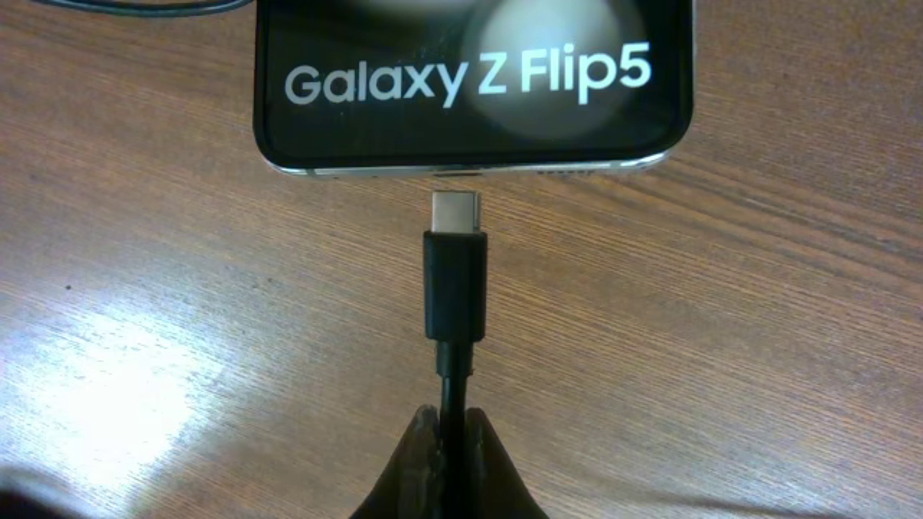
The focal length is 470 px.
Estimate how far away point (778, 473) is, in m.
0.243
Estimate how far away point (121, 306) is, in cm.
31.9
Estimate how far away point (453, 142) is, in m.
0.073
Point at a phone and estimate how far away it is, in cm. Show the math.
Pixel: (414, 87)
Endpoints: (255, 88), (692, 88)
Apparent size = 692 - 255 = 437 px
Actual size ≈ 7.0 cm
Depth = focal length * actual size / apparent size = 470 * 7.0 / 437 = 7.5 cm
